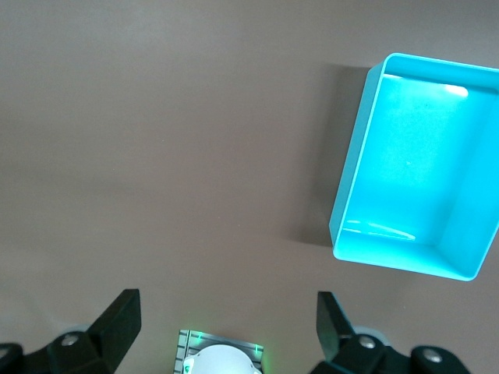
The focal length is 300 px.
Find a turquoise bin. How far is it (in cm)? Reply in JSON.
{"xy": [416, 208], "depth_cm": 57.2}
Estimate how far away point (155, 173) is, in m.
0.583
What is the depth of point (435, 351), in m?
0.096
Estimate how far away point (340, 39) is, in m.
0.496
